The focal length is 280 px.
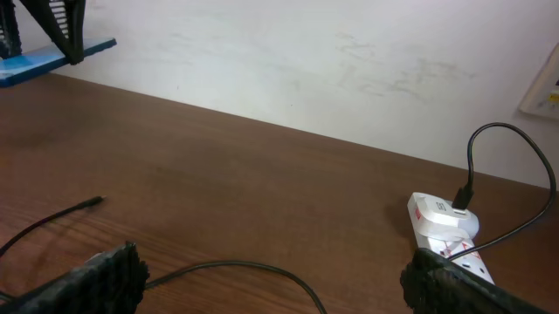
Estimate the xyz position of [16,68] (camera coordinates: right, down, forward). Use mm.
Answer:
(-252, -85, 272)

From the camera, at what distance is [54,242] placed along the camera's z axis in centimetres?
28.5

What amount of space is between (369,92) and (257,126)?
0.240m

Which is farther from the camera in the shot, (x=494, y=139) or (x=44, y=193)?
(x=494, y=139)

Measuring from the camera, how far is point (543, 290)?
33.1 cm

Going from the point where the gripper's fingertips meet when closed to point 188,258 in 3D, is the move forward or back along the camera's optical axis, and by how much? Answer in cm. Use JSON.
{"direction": "forward", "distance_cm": 19.9}

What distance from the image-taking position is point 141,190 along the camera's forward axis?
14.74 inches

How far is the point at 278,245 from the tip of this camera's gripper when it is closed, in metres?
0.243

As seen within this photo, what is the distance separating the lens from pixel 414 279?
9.1 cm

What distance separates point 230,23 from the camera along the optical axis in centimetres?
56.3

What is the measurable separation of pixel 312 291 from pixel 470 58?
0.488m

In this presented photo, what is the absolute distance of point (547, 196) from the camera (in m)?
0.544

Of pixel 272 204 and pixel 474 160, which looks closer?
pixel 272 204

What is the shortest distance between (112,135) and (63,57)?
21.1 centimetres

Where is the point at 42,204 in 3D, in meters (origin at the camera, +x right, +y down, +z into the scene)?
(-0.273, 0.057, 0.326)

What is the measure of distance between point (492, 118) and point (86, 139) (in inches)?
28.68

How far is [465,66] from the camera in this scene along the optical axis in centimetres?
50.6

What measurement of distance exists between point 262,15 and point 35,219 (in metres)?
0.476

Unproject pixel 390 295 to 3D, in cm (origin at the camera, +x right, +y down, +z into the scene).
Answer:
(11.8, 14.5, 29.2)

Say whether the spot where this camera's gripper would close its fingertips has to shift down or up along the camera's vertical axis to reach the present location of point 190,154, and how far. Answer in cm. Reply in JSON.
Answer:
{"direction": "up", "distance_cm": 3.7}

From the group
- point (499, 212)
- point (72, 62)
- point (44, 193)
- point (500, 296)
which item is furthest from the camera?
point (499, 212)

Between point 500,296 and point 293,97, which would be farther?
point 293,97

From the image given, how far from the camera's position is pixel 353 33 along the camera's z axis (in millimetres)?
522

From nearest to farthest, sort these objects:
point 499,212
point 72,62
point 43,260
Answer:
point 43,260
point 72,62
point 499,212

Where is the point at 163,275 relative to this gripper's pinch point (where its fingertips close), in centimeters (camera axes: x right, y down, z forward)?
(-10.9, 8.0, 17.7)

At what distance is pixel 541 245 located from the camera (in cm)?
40.5

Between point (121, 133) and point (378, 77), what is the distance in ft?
1.595
